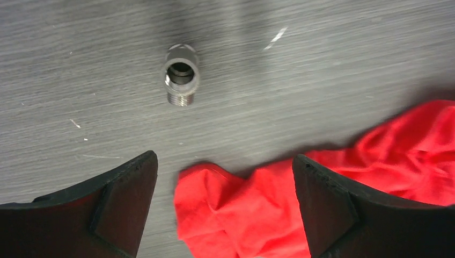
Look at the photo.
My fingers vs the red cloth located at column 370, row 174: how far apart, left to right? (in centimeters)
15.1 centimeters right
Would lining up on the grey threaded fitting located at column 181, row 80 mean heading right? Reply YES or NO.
NO
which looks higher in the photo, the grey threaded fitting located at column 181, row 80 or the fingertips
the grey threaded fitting located at column 181, row 80
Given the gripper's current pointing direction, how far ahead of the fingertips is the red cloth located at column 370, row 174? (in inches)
1.4 inches
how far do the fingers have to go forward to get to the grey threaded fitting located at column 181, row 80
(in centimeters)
4.5 centimeters
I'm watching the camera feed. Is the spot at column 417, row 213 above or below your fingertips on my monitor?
below
